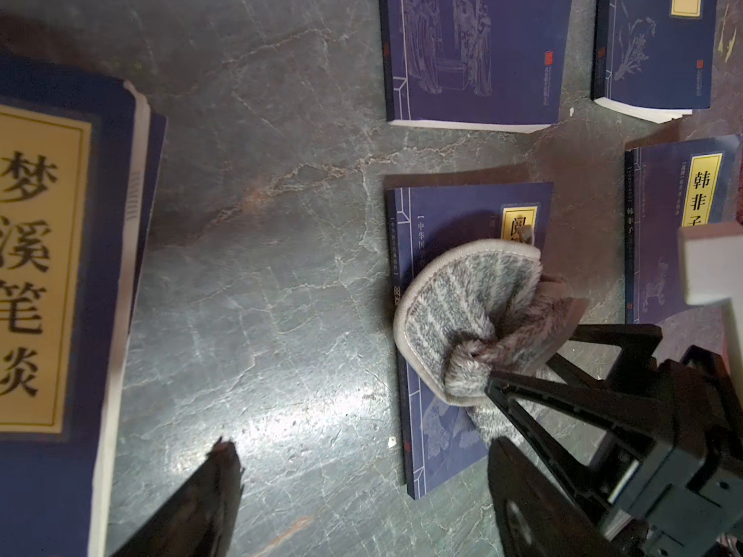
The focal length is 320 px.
left or right of the jaws: the dark blue book seen at column 680, row 177 right
If you want to line up with the grey cloth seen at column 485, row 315, is it a left or a right move? right
up/down in my cam frame to face the dark blue book seen at column 680, row 177 up
Give the along-axis distance from the fingertip plane to the grey cloth. 119 mm
How far away along the pointing direction is the dark blue book seen at column 680, row 177 from the gripper fingertips? 283 mm
